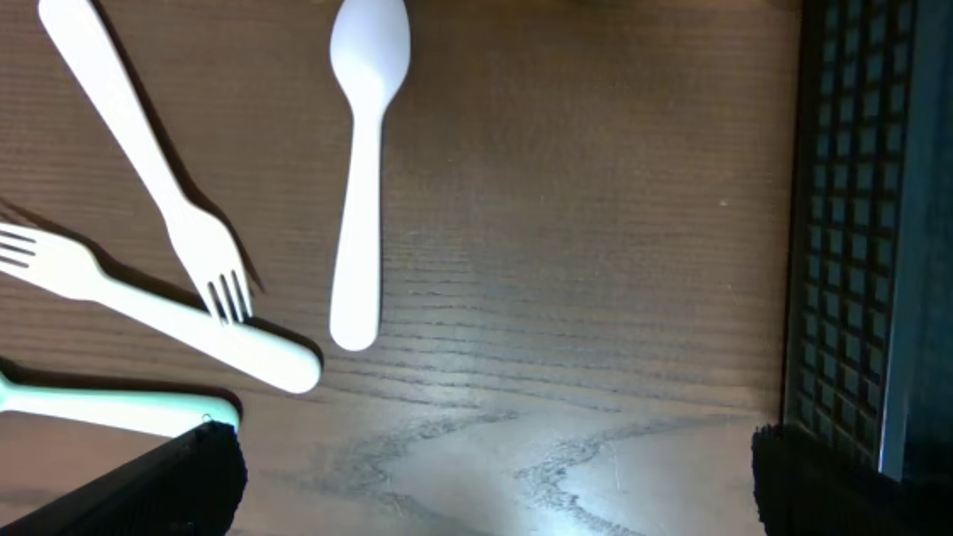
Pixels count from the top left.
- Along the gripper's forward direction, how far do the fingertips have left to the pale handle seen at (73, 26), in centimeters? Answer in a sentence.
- Measured along the approach axis, the fingertips are short of the pale handle seen at (73, 26) by 17.7 cm.
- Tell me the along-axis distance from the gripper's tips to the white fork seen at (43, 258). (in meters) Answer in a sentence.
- The approach-axis offset between the TCP and the white fork seen at (43, 258) is 0.149 m.
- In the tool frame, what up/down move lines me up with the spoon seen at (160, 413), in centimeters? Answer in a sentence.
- The up/down move of the end effector in its own frame that lines it up with the spoon seen at (160, 413) is 10.4 cm down.
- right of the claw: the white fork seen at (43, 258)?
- no
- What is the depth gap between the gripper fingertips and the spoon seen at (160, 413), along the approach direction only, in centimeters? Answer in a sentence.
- The fingertips would come level with the spoon seen at (160, 413) after a forward move of 12.5 cm.
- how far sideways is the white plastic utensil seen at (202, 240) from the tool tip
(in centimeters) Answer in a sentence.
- I need to move sideways to line up with the white plastic utensil seen at (202, 240), and the move is 12.7 cm left.
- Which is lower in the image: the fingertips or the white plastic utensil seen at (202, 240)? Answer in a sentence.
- In the image, the fingertips appear lower than the white plastic utensil seen at (202, 240).
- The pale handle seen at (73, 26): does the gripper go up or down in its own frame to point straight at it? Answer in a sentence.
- In gripper coordinates, pointing straight at the pale handle seen at (73, 26) requires the gripper to move up.
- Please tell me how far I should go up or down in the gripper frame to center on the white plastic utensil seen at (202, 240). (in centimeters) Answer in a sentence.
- The up/down move of the end effector in its own frame that lines it up with the white plastic utensil seen at (202, 240) is 2.7 cm down.
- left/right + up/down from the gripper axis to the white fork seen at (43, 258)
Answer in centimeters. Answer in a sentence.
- Aligning the claw with the white fork seen at (43, 258) in gripper coordinates takes 20.1 cm left and 3.6 cm down.
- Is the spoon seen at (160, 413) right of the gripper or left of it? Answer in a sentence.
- The spoon seen at (160, 413) is positioned to the gripper's left.
